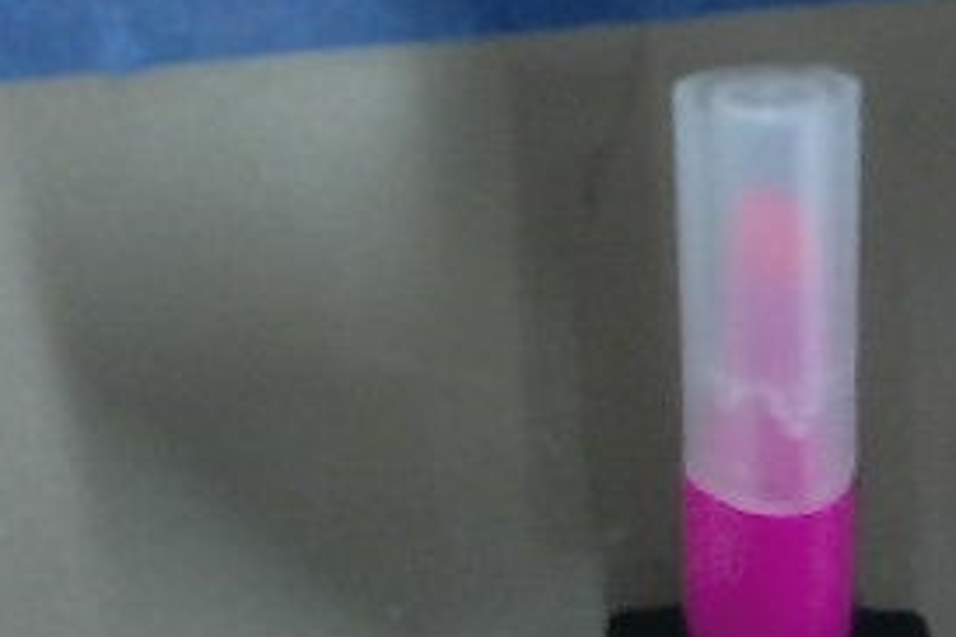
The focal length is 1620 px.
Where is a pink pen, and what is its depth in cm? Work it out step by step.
Position in the image: (765, 134)
Edges: (688, 518), (852, 518)
Size in pixels = 852 - 688 = 164 px
Physical size ≈ 1.4 cm
Depth = focal length · physical size / size in pixels = 1620 · 1.4 / 164 = 13.8 cm
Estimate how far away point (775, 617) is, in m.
0.141
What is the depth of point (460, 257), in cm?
14.6
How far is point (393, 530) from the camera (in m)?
0.154
